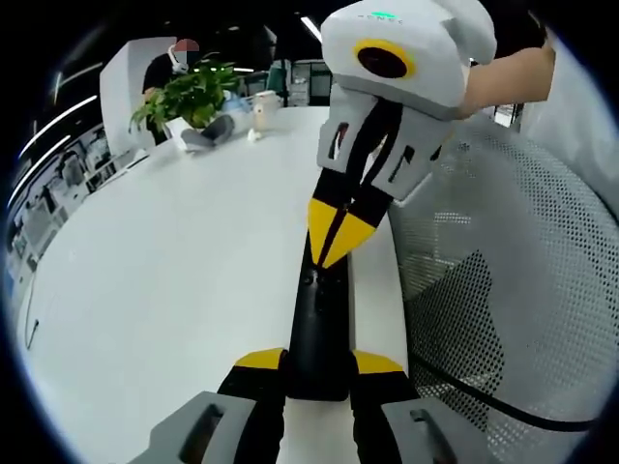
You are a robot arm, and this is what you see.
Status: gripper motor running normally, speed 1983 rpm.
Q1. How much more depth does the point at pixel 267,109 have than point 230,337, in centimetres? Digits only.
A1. 35.7

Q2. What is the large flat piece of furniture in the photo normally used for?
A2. Putting things on

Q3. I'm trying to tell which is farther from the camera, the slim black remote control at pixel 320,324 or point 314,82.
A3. point 314,82

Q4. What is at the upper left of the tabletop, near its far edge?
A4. A leafy potted plant

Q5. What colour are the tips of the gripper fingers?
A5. Yellow

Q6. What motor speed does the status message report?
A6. 1983 rpm

